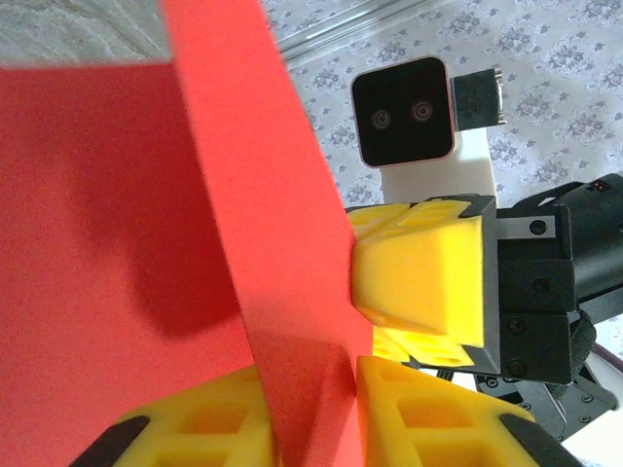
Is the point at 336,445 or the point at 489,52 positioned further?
the point at 489,52

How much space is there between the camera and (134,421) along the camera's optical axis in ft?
0.203

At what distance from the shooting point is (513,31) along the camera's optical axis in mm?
631

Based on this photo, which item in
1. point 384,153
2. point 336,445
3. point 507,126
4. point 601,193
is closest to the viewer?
point 336,445

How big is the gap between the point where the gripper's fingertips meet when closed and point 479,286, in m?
0.046

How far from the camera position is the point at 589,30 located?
587 mm

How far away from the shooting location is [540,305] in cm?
14.0

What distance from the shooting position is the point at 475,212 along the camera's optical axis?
10.5 cm

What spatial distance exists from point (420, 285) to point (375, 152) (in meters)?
0.096

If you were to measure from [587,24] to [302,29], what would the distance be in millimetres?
466

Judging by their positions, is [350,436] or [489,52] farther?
[489,52]

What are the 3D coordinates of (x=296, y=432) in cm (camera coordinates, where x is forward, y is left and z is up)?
(6.9, 0.4, -3.6)

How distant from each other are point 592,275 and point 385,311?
16.1 cm

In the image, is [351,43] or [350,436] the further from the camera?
[351,43]

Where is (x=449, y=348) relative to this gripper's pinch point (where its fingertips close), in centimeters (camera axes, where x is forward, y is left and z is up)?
(1.3, -3.6, 0.3)

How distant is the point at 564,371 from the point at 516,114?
0.613 metres

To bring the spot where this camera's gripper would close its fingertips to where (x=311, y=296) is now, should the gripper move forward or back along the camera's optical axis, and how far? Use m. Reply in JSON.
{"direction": "back", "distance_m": 0.017}

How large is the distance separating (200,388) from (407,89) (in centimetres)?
14.1

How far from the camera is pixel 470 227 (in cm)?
9.7

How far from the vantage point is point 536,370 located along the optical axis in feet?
0.445

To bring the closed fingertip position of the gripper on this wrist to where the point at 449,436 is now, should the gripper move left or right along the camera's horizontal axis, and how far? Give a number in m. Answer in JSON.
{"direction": "right", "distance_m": 0.019}

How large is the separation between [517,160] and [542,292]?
1.886 feet

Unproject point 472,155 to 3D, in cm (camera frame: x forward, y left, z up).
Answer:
(17.0, -7.0, 3.5)

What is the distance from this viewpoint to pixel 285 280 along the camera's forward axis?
0.228 feet

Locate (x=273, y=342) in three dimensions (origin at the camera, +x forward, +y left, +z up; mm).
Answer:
(66, 7, -19)

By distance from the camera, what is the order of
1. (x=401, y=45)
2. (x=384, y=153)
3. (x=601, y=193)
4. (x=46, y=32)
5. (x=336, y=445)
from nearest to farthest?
1. (x=336, y=445)
2. (x=384, y=153)
3. (x=601, y=193)
4. (x=46, y=32)
5. (x=401, y=45)

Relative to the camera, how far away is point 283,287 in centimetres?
6.9
